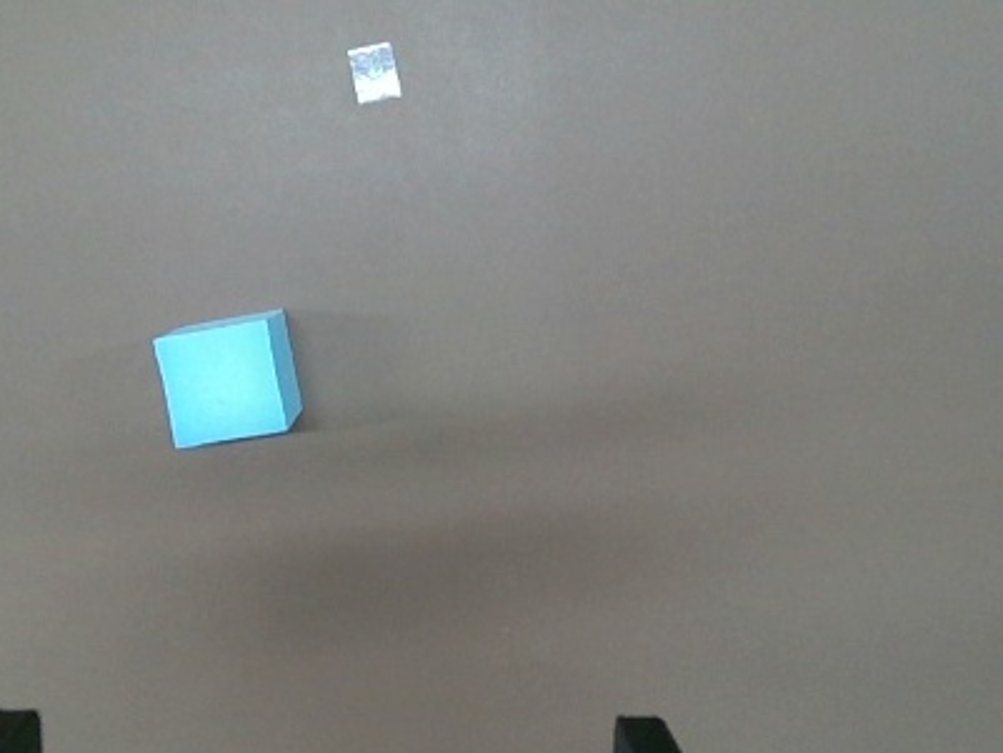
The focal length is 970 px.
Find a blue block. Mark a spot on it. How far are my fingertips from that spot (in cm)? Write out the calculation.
Where the fingertips would meet: at (332, 735), depth ≈ 16.4 cm
Blue block: at (226, 371), depth ≈ 49.9 cm
Ahead = object depth - fingertip depth = 49.9 - 16.4 = 33.5 cm
Right of the fingertips ≈ -7.5 cm
Down from the fingertips ≈ -6.1 cm
Distance = sqrt(ahead^2 + right^2 + down^2) = sqrt(33.5^2 + (-7.5)^2 + (-6.1)^2) = 34.9 cm
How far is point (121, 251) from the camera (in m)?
0.554
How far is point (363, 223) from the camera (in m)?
0.549
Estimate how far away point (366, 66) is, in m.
0.535
